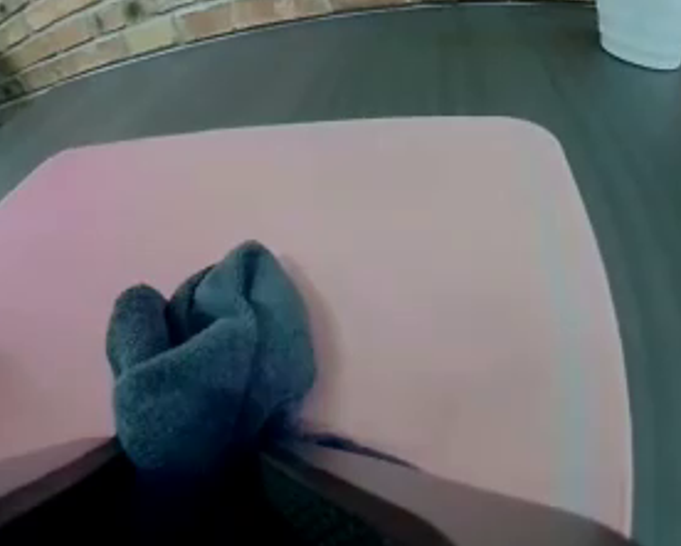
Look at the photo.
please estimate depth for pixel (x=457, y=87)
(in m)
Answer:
0.273
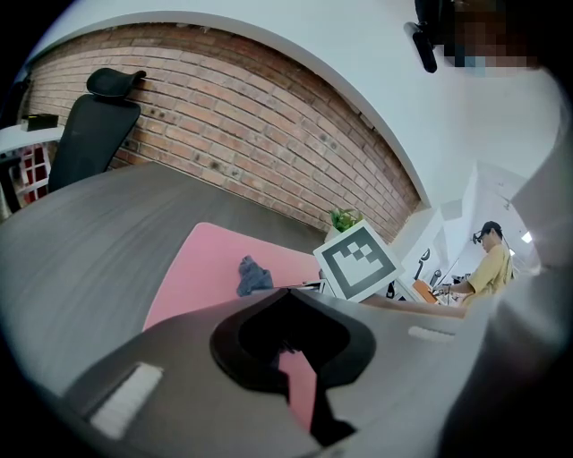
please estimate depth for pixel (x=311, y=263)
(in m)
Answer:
0.425
